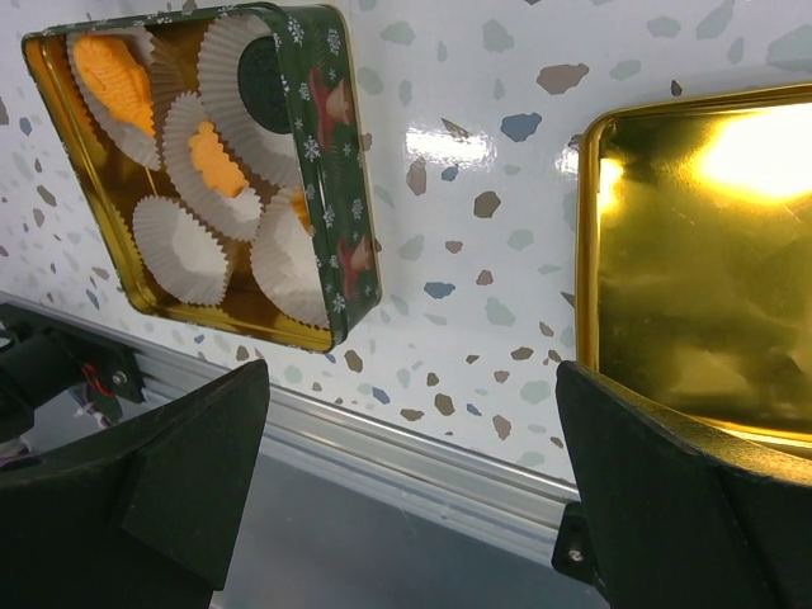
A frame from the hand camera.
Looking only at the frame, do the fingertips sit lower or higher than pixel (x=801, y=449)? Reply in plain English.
The fingertips are higher in the frame.
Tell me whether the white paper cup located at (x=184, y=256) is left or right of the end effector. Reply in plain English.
To center on the white paper cup located at (x=184, y=256), the arm must translate left.
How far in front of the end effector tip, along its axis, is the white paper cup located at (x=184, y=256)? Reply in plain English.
Projected onto the approach axis, the distance from the fingertips to the white paper cup located at (x=184, y=256) comes to 16.2 centimetres.
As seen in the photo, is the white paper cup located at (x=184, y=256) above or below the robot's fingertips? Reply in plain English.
In the photo, the white paper cup located at (x=184, y=256) is above the robot's fingertips.
